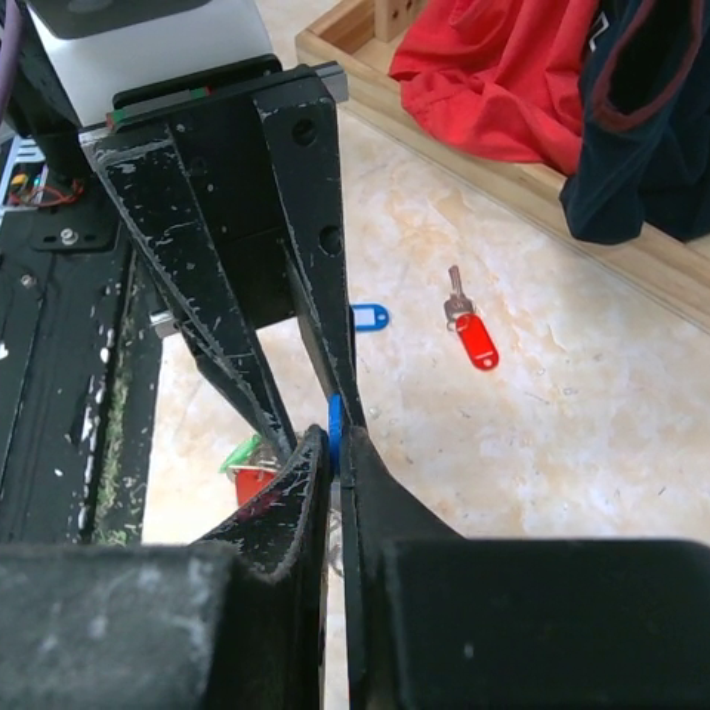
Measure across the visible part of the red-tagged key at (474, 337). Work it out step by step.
True size ≈ 4.8 cm
Endpoints: (463, 315), (491, 369)
Apparent size = √((491 - 463)² + (369 - 315)²) = 61 px
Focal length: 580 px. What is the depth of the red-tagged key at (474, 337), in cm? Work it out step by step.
Depth = focal length × true size / apparent size = 580 × 4.8 / 61 = 45.6 cm
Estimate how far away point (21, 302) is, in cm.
46.9
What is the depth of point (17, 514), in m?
0.399
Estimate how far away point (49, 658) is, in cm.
3.5
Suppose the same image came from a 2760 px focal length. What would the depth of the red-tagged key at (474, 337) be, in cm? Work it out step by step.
Depth = focal length × true size / apparent size = 2760 × 4.8 / 61 = 217.2 cm
